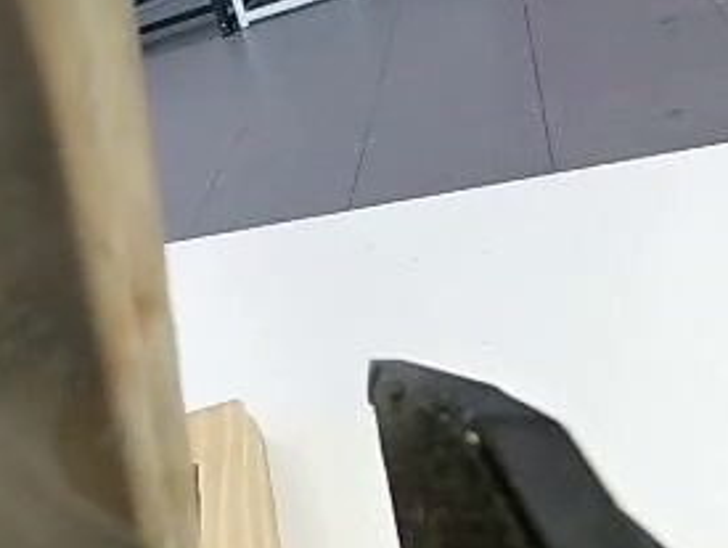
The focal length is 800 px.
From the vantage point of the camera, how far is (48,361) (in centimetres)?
5.2

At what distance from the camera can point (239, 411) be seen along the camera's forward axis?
302mm

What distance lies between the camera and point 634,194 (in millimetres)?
393

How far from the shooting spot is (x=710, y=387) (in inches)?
11.40

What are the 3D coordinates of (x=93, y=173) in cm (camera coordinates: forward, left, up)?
(4.8, 1.7, 0.6)

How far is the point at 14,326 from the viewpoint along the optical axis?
51 mm

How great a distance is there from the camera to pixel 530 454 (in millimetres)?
72

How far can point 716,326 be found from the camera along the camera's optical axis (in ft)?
1.027

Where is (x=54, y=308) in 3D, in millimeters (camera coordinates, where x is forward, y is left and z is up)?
(51, 21, -2)

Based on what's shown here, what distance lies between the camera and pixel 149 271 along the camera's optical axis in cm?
5.6

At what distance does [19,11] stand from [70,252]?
15mm

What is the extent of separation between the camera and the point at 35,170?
0.047 meters

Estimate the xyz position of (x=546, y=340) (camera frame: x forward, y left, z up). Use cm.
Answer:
(32.8, -6.9, -2.6)
